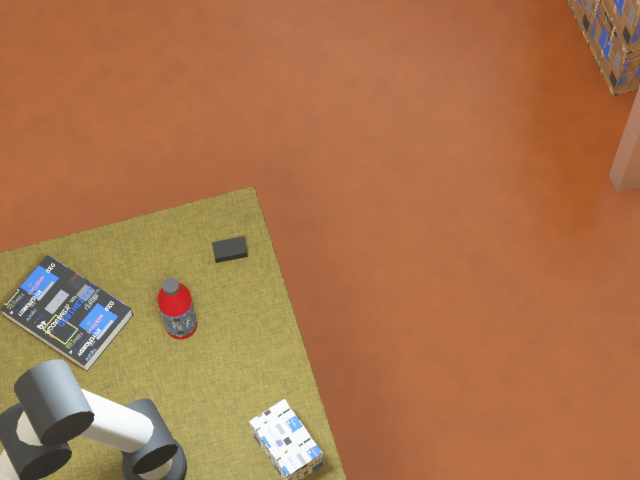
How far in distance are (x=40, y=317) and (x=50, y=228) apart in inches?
37.52

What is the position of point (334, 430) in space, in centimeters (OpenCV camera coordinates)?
(3.5, 46.3, 321.9)

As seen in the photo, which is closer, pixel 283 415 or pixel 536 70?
pixel 283 415

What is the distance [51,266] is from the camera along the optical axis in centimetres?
262.5

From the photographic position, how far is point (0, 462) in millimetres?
2112

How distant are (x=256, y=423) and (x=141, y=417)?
26.5cm

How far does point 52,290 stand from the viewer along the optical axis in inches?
102.39

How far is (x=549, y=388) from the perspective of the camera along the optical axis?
3259 millimetres

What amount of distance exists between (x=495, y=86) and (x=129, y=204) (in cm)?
105.8

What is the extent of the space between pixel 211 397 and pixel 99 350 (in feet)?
0.78

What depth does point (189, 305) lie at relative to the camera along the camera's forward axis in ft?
8.15

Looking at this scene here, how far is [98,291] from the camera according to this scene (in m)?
2.60

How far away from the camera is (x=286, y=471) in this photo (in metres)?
2.38

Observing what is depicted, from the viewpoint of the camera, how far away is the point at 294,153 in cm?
358.8

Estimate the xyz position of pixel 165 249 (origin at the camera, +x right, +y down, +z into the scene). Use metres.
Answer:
(-0.312, 0.019, 2.673)

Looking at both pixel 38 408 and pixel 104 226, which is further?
pixel 104 226

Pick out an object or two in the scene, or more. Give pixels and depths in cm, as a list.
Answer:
- box (286, 442): 240.6 cm

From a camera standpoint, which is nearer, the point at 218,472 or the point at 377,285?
the point at 218,472
